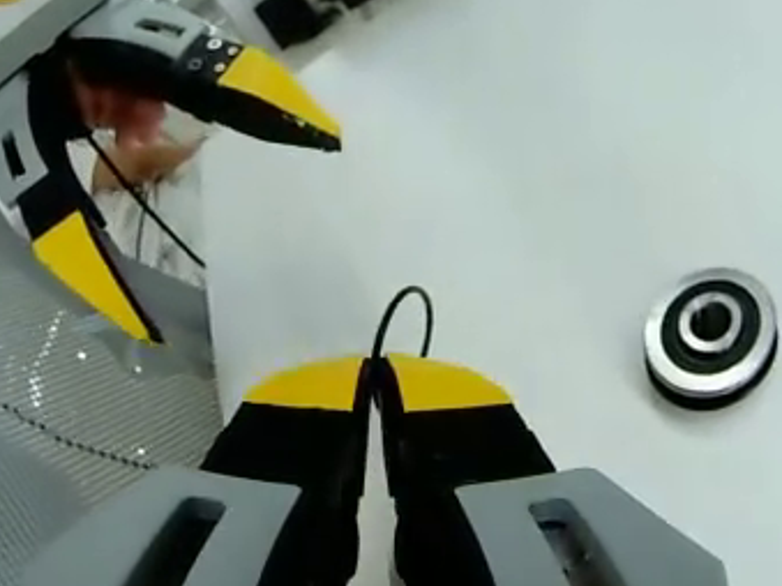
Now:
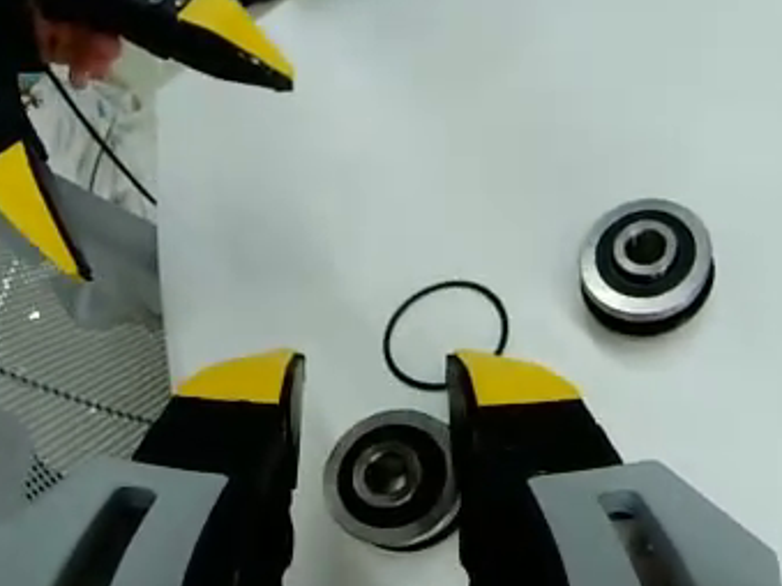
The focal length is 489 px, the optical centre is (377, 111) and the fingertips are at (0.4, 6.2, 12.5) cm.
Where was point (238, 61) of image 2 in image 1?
[283, 123]
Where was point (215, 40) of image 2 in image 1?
[258, 103]
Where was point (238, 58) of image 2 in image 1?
[283, 121]
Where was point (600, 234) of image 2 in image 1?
[665, 308]
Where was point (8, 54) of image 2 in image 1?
[53, 124]
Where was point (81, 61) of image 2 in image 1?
[126, 125]
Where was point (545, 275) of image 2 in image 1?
[605, 344]
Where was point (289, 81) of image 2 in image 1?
[337, 141]
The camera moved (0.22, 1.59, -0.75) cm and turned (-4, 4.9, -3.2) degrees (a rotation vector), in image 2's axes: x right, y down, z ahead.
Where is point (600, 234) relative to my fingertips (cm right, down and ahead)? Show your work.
Same point in image 1: (665, 308)
Lens distortion: too large to triangulate
Estimated depth ≈ 13.6 cm
Right of the camera ≈ 6.9 cm
Down from the camera ≈ 3.8 cm
From the fingertips = (right, down, depth) - fingertips = (6.9, 3.8, 13.6) - (0.4, 6.2, 12.5) = (6.5, -2.4, 1.1) cm
If I closed now, would that point be between the fingertips? no
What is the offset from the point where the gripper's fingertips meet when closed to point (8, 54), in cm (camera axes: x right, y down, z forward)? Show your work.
Same point in image 1: (53, 124)
Lens distortion: too large to triangulate
Estimated depth ≈ 15.4 cm
Right of the camera ≈ -14.8 cm
Down from the camera ≈ -2.3 cm
From the fingertips = (right, down, depth) - fingertips = (-14.8, -2.3, 15.4) - (0.4, 6.2, 12.5) = (-15.2, -8.5, 2.9) cm
If I closed now, would that point be between the fingertips? no
